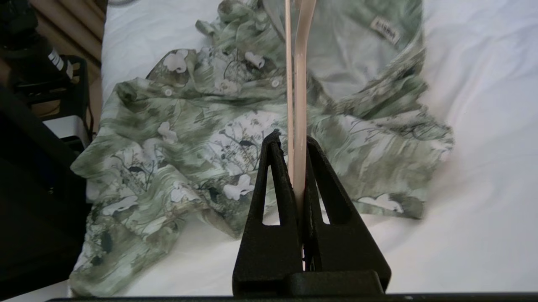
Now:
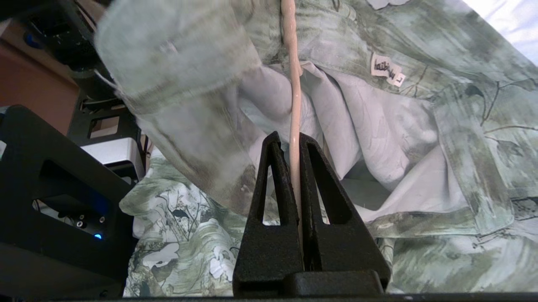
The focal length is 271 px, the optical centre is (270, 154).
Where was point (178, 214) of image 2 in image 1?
[134, 170]
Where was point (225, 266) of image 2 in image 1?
[185, 191]
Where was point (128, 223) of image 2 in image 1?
[81, 190]
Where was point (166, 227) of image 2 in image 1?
[122, 186]
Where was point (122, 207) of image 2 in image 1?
[75, 169]
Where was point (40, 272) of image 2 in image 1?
out of view
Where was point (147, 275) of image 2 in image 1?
[107, 224]
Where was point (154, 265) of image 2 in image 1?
[116, 210]
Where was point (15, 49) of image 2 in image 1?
out of view
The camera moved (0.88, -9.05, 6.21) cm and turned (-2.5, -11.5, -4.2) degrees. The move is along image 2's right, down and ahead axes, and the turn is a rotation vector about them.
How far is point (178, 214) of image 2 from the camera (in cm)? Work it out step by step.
In image 1: (134, 170)
Lens distortion: small
With the camera's turn undone = (134, 170) rotated by (2.5, 11.5, 4.2) degrees = (196, 150)
Shift in y = 150 - 214 = -64 px
Pixels from centre = 150 - 154 = -4 px
Depth = (focal length × move down - pixels from centre × move ahead) / shift = (271 × (-9.05) - (-4) × 6.21) / (-64) = (-2452.55 - (-24.84)) / (-64) = -2427.71 / (-64) = 37.9 cm
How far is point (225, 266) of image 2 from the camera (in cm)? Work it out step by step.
In image 1: (185, 191)
Lens distortion: small
With the camera's turn undone = (185, 191) rotated by (2.5, 11.5, 4.2) degrees = (240, 174)
Shift in y = 174 - 266 = -92 px
Pixels from centre = 174 - 154 = 20 px
Depth = (focal length × move down - pixels from centre × move ahead) / shift = (271 × (-9.05) - 20 × 6.21) / (-92) = (-2452.55 - 124.2) / (-92) = -2576.75 / (-92) = 28.0 cm
